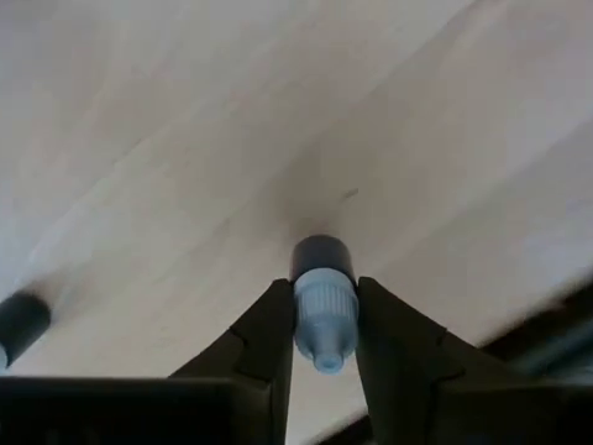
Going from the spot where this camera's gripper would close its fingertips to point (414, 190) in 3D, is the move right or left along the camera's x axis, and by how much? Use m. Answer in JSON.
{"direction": "right", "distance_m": 0.032}

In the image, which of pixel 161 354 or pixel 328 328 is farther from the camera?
pixel 161 354

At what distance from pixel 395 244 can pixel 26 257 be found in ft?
0.417

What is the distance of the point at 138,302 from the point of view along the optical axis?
0.457ft

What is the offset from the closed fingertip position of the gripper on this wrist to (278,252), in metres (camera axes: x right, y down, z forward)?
(-0.010, -0.010, 0.022)

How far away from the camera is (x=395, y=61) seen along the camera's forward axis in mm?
111

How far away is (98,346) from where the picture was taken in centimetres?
14.6

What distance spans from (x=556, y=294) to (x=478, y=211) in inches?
1.59

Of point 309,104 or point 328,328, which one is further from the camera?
point 309,104

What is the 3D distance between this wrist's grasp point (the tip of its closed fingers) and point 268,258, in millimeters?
27

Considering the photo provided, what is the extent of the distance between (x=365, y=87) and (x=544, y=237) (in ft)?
0.239

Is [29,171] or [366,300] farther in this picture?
[29,171]

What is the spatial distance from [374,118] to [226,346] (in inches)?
3.11

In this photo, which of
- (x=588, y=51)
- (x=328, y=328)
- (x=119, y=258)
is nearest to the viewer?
(x=328, y=328)

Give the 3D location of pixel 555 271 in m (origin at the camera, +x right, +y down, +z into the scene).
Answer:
(0.082, 0.016, 0.131)

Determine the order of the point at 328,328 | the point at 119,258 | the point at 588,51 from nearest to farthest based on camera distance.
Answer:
the point at 328,328 < the point at 588,51 < the point at 119,258

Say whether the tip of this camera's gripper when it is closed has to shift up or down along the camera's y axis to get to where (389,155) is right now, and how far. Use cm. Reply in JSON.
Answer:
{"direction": "up", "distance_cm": 4.0}

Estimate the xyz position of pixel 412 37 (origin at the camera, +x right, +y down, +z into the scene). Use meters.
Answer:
(0.031, -0.050, 0.109)

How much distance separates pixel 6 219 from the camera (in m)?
0.130

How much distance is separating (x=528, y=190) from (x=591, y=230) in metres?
0.024

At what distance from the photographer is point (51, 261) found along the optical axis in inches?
5.31

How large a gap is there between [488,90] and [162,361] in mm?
141

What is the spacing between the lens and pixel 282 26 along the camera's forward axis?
0.357 feet

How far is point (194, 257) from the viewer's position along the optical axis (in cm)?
13.3

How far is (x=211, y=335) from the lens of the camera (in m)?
0.143

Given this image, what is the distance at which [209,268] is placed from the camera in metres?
0.134

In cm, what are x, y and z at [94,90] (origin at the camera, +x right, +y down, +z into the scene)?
(-6.0, -3.9, 11.5)
